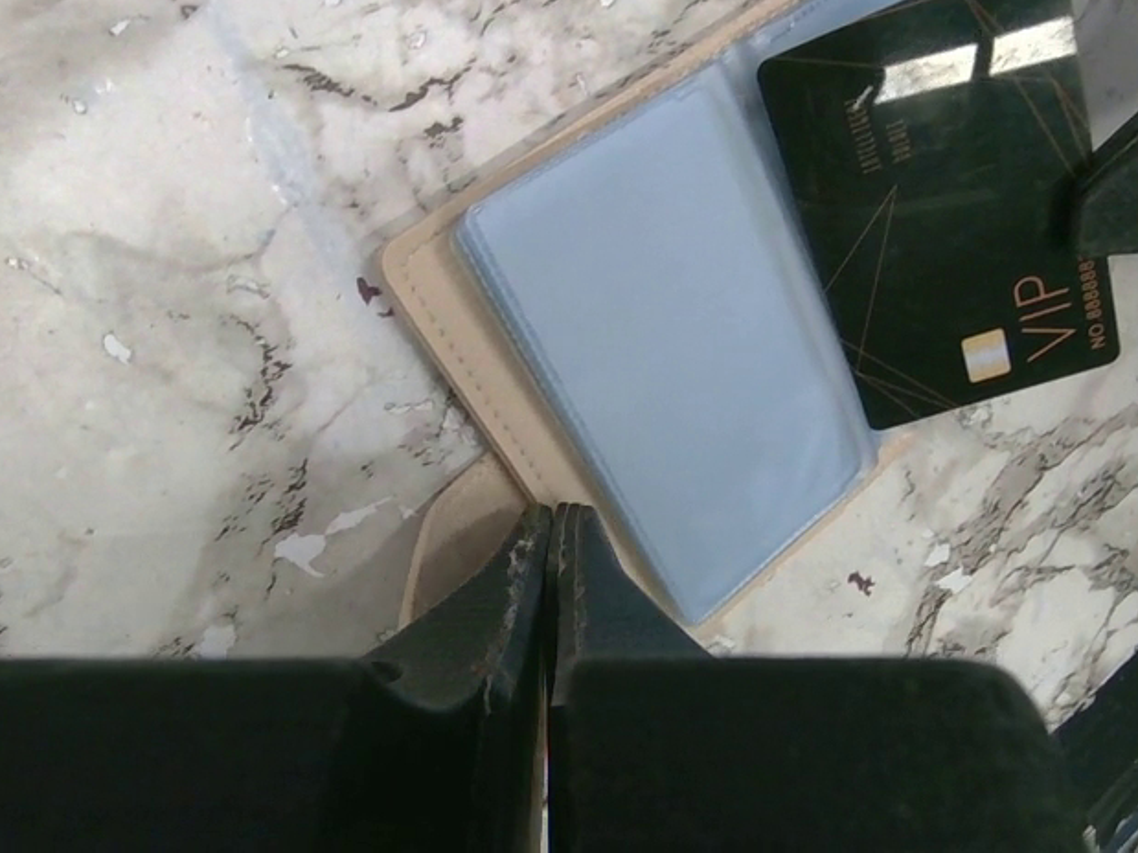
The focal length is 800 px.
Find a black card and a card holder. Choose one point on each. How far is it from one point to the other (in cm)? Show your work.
Black card: at (925, 107), depth ≈ 14.9 cm
Card holder: at (633, 247), depth ≈ 14.6 cm
Gap in the image plane ≈ 6.2 cm
Depth gap = 14.9 − 14.6 = 0.3 cm
Straight-line distance = √(gap in the image plane² + depth gap²) = √(6.2² + 0.3²) = 6.2 cm
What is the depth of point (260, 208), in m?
0.127
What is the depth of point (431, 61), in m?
0.134
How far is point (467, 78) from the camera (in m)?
0.137
